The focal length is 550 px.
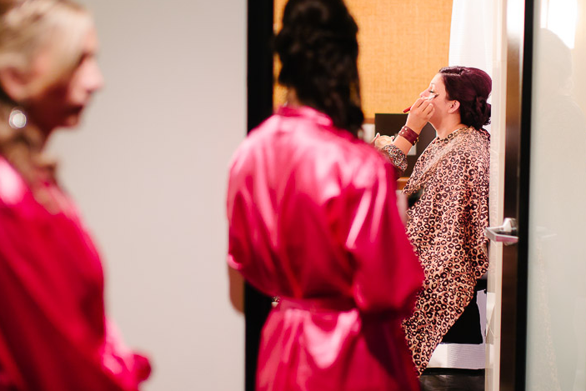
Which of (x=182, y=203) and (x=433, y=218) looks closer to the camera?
(x=182, y=203)

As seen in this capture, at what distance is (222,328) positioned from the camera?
1125 millimetres

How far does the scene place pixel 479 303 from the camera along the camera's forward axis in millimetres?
2693

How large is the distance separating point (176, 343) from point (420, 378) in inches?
67.1

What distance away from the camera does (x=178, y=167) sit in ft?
3.54

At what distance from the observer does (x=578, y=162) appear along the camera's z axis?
1.26 m

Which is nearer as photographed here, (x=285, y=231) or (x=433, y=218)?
(x=285, y=231)

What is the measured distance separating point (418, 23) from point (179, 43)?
6.99ft

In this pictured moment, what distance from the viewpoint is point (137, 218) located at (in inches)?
42.3

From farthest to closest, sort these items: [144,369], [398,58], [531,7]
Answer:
[398,58] → [531,7] → [144,369]

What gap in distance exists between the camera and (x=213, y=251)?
1105 millimetres

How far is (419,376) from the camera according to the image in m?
2.35

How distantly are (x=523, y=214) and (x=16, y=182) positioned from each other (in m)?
1.18

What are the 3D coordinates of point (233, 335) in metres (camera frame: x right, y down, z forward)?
(-0.12, 0.29, 1.13)

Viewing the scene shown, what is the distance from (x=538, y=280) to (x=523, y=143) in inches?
13.9

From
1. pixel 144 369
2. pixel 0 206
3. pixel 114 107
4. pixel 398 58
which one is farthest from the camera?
pixel 398 58

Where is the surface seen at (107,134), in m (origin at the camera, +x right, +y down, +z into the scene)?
(-0.35, -0.12, 1.04)

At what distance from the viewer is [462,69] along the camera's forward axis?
239 cm

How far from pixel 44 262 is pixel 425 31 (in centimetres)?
265

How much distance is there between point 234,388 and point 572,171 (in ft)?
2.95

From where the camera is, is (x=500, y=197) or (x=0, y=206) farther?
(x=500, y=197)

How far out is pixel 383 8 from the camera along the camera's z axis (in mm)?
2901

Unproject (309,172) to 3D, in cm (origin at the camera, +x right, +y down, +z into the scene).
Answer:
(3, -4, 85)
